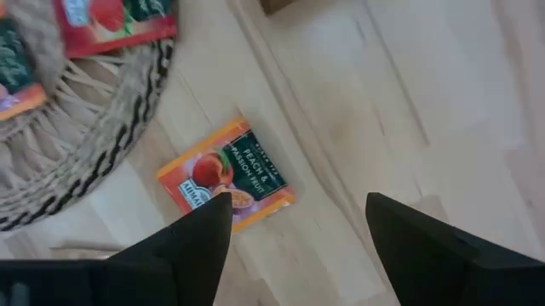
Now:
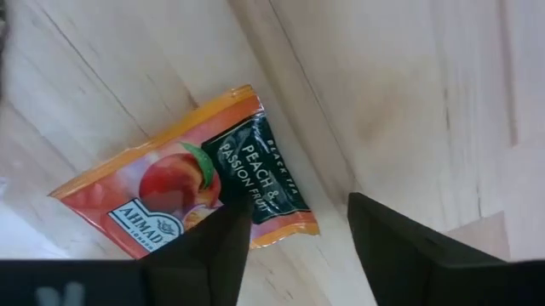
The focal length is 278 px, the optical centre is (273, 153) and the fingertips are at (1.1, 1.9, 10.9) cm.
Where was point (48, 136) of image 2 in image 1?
[170, 137]
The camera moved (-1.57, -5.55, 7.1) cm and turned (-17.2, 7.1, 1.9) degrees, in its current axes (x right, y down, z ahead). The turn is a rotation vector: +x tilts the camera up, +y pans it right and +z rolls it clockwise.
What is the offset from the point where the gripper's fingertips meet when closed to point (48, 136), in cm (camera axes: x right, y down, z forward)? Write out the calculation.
Same point in image 1: (170, 137)
Lens distortion: small
Corrected for the turn = (170, 137) rotated by (17.2, -7.1, -1.9) degrees = (118, 50)
Parallax in y = 50 - 136 = -86 px
Pixels from centre = 50 - 153 = -103 px
Depth = (focal length * move down - pixels from centre * move ahead) / parallax = (278 * (-5.55) - (-103) * 7.1) / (-86) = (-1542.9 - (-731.3)) / (-86) = -811.6 / (-86) = 9.4 cm
Right of the camera = (x - centre x) * depth / focal length = (48 - 273) * 9.4 / 278 = -7.6 cm
Down from the camera = (y - centre y) * depth / focal length = (136 - 153) * 9.4 / 278 = -0.6 cm
From the fingertips = (right, down, depth) - fingertips = (-7.6, -0.6, 9.4) - (1.1, 1.9, 10.9) = (-8.7, -2.5, -1.5) cm
Would the fingertips close on that exact spot? no
